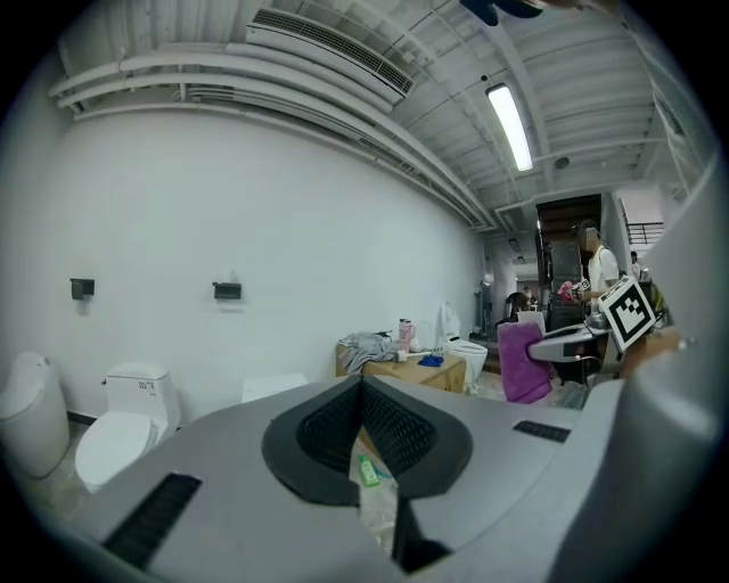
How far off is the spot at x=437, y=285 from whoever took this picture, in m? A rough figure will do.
approximately 2.26 m
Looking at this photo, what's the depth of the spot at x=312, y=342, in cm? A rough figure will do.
approximately 126 cm
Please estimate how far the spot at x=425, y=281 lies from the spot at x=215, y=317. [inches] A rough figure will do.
approximately 83 in
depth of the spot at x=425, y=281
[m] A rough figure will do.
approximately 2.08 m
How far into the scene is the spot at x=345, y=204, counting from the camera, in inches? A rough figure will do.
approximately 56 in
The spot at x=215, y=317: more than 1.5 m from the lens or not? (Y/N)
N
